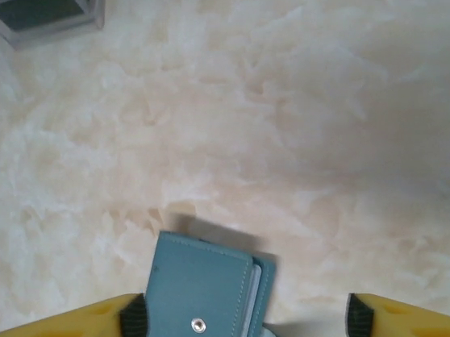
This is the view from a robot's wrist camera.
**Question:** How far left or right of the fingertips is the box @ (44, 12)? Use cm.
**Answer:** 17.2 centimeters left.

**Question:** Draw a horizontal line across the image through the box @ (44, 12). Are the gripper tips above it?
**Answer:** No.

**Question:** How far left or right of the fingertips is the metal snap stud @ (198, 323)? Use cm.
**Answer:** 3.0 centimeters left.

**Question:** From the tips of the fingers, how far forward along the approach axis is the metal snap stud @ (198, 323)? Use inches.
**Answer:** Roughly 2.9 inches.

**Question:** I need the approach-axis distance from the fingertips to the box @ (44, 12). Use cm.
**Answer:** Roughly 23.9 centimeters.

